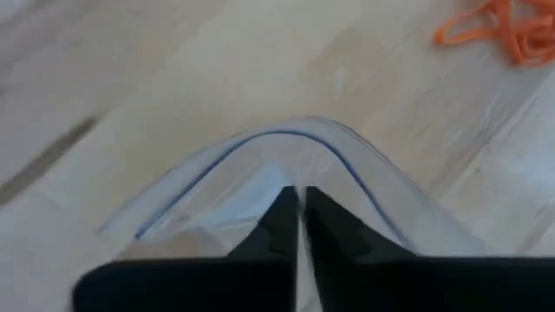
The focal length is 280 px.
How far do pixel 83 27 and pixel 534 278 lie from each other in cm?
14.1

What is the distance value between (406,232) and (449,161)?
0.175 feet

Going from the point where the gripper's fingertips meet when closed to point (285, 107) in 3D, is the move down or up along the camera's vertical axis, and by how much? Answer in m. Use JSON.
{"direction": "up", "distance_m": 0.041}

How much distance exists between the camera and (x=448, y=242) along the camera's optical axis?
19.0cm

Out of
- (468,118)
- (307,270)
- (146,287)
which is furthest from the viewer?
(468,118)

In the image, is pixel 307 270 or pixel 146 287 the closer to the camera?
pixel 146 287

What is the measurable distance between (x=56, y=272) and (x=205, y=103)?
0.303 feet

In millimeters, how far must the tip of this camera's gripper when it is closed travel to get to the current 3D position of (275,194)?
34

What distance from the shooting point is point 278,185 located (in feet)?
0.46

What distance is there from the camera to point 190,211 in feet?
0.42

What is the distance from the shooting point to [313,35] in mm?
135

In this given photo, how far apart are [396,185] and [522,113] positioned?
0.11 meters

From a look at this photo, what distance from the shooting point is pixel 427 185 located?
0.575 feet

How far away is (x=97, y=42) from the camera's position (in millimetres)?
106

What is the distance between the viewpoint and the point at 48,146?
0.11 m

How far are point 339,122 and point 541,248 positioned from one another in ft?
0.72

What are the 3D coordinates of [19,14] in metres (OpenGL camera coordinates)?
(-0.090, 0.049, -0.098)

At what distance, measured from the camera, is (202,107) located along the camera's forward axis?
0.404 ft

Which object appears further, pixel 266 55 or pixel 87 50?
pixel 266 55

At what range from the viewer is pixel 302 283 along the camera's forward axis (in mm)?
155

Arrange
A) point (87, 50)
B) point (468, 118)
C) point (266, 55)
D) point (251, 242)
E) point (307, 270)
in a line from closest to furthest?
point (251, 242)
point (87, 50)
point (266, 55)
point (307, 270)
point (468, 118)

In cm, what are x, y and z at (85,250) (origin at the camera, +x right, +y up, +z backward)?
(-8.0, -4.0, -11.6)

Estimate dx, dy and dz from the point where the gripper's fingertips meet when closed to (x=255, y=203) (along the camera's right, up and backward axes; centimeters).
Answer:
(-2.1, -0.6, -2.9)

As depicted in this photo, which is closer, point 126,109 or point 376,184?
point 126,109

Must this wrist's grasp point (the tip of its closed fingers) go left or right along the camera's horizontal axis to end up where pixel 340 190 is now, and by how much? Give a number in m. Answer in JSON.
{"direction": "right", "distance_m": 0.024}

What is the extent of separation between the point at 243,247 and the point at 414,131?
0.14m

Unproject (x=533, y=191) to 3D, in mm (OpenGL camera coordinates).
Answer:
(197, -29, -213)
